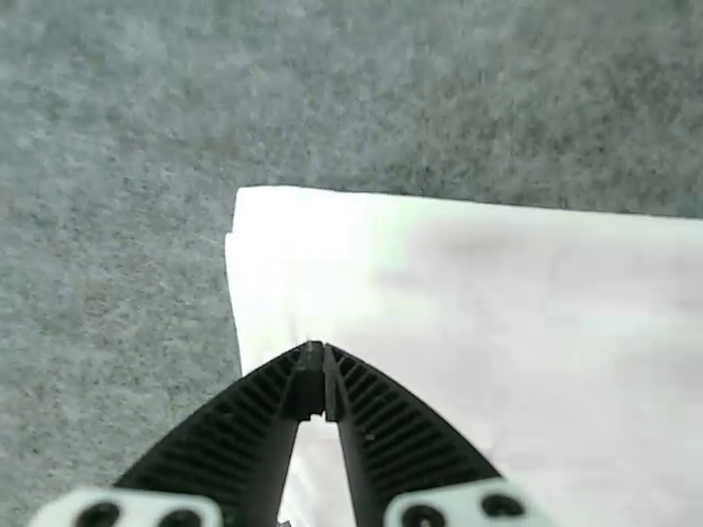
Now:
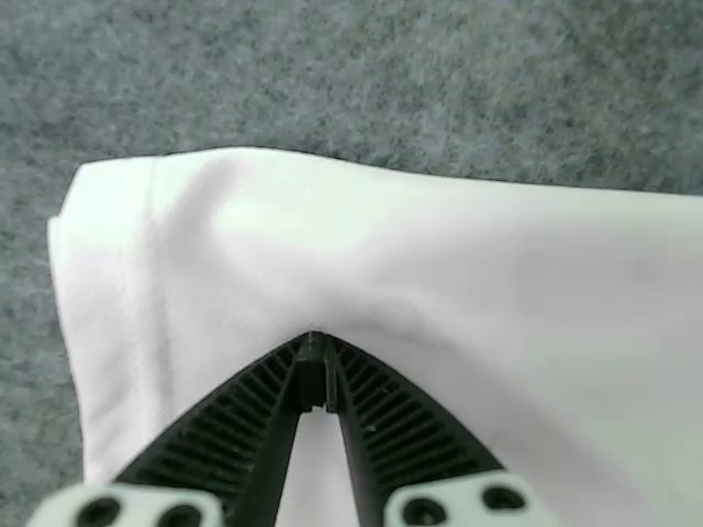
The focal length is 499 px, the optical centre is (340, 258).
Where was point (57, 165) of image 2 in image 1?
[218, 171]
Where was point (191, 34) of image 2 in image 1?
[325, 77]
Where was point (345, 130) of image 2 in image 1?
[436, 151]
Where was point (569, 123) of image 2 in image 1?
[601, 149]
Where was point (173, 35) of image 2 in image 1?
[310, 77]
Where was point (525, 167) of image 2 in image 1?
[565, 180]
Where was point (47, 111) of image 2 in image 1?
[211, 131]
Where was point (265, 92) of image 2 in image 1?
[379, 123]
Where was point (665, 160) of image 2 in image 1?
[665, 177]
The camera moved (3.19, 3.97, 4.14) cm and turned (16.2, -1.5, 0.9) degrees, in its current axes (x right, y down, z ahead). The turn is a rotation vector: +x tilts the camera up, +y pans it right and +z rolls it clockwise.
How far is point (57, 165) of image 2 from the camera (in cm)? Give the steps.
Same point in image 1: (218, 171)
Lens distortion: small
Corrected for the turn = (218, 171) rotated by (-16.2, 1.5, -0.9) degrees = (233, 315)
Disparity in x = 233 − 57 = 176 px
Pixels from centre = 233 − 340 = -107 px
Depth = (focal length × move right − pixels from centre × move ahead) ÷ disparity = (499 × 3.19 − (-107) × 4.14) ÷ 176 = (1591.81 − (-442.98)) ÷ 176 = 2034.79 ÷ 176 = 11.6 cm
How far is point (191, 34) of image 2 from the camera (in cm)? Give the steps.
Same point in image 1: (325, 77)
Lens distortion: small
Corrected for the turn = (325, 77) rotated by (-16.2, 1.5, -0.9) degrees = (337, 226)
Disparity in y = 226 − 34 = 192 px
Pixels from centre = 226 − 258 = -32 px
Depth = (focal length × move down − pixels from centre × move ahead) ÷ disparity = (499 × 3.97 − (-32) × 4.14) ÷ 192 = (1981.03 − (-132.48)) ÷ 192 = 2113.51 ÷ 192 = 11.0 cm
